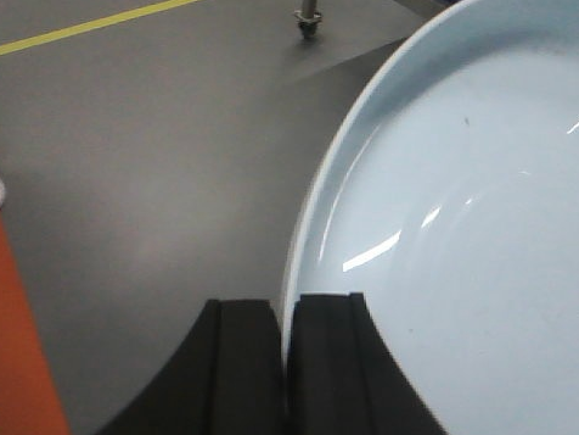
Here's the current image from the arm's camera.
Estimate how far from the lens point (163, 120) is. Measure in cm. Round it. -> 185
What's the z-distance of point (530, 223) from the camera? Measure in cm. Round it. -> 18
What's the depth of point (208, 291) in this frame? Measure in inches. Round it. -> 57
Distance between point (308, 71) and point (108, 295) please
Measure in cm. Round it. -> 111
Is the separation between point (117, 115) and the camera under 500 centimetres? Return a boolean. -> true
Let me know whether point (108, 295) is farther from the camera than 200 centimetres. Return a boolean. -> false
